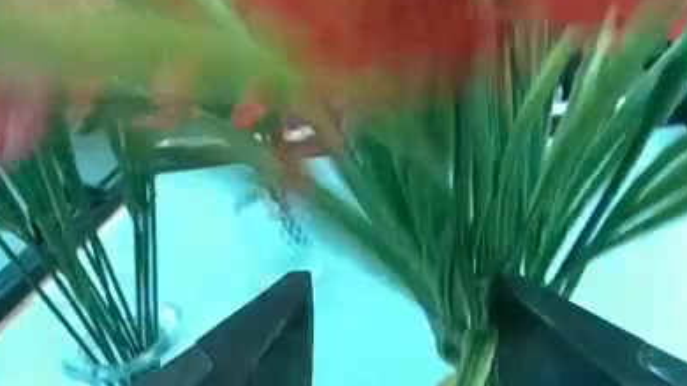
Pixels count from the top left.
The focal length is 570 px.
what depth is the green stems at (487, 267) at
Answer in centimetres.
Answer: About 10.5 centimeters.
Tell me if point (242, 381) is beyond 9 centimeters from the camera. True or false?
Answer: False.
Point (640, 251) farther than point (654, 358) by (centimetres)?
Answer: About 40.9 centimeters.
